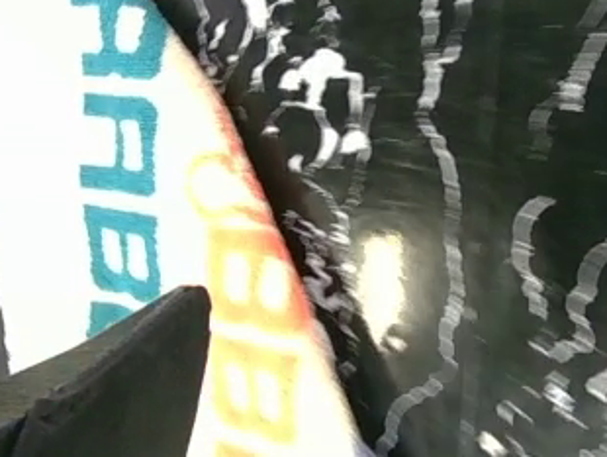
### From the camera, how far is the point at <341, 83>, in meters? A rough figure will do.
0.28 meters

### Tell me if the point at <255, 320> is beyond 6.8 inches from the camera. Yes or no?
yes

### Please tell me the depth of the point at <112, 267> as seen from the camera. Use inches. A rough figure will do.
12 inches

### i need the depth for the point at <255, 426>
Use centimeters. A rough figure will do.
28 centimeters

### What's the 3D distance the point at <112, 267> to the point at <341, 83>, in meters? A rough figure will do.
0.11 meters

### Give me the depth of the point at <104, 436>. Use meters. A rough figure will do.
0.11 meters

